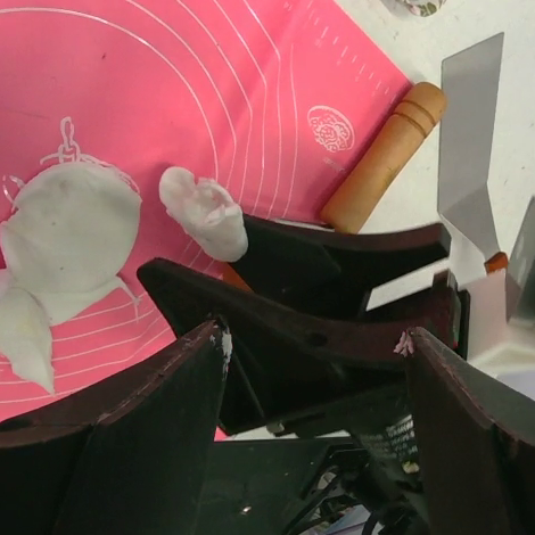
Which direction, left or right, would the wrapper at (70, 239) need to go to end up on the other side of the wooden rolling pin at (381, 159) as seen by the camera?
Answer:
Right.
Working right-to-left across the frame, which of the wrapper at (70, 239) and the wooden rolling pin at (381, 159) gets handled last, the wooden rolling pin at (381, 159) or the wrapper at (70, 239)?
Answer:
The wrapper.
